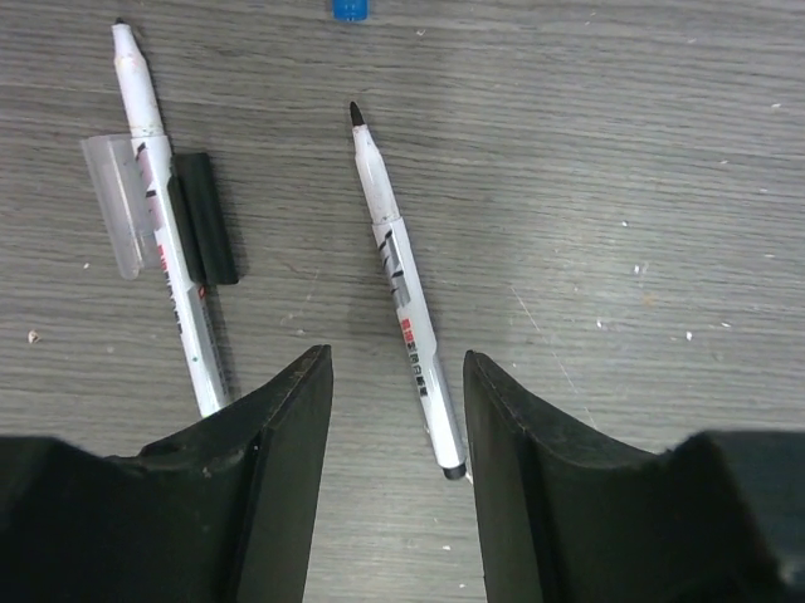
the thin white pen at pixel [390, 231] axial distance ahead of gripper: 0.034 metres
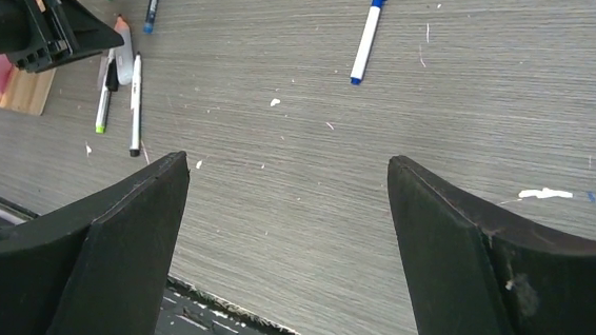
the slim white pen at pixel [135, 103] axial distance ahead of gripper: 0.243 metres
